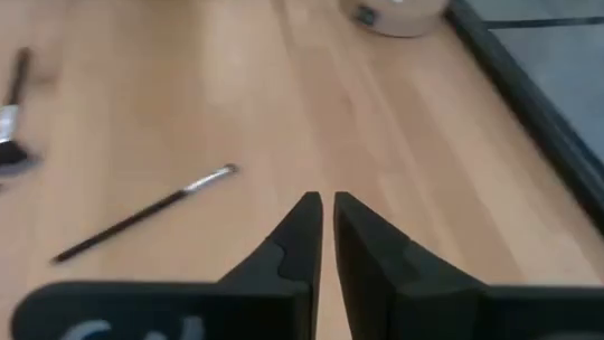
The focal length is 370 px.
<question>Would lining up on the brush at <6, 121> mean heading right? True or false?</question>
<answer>false</answer>
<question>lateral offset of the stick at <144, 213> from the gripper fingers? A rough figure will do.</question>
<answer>13cm to the left</answer>
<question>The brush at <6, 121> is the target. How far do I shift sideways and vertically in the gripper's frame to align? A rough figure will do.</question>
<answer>27cm to the left, 3cm down</answer>
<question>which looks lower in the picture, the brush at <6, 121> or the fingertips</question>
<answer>the fingertips</answer>
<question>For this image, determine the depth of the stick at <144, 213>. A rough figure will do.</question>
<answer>28cm</answer>
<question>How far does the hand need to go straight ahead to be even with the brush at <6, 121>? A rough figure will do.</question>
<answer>22cm</answer>
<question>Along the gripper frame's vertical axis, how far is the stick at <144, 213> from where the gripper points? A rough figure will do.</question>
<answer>9cm down</answer>
